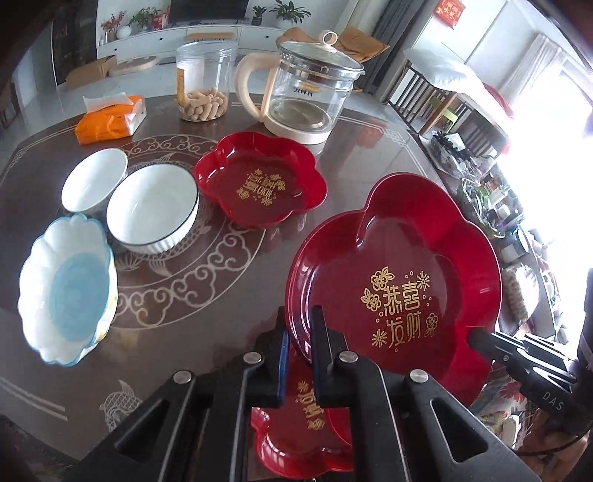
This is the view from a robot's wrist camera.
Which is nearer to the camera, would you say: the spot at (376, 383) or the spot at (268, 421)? The spot at (376, 383)
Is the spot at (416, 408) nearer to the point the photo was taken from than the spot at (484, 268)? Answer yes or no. Yes
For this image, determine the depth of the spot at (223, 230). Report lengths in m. Roughly 0.275 metres
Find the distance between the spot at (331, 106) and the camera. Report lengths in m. Roughly 0.348 metres
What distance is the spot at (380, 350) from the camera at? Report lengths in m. Roughly 0.140 metres
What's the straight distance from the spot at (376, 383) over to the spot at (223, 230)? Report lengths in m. Roughly 0.255 metres
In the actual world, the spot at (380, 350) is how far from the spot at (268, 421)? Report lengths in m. Roughly 0.142 metres
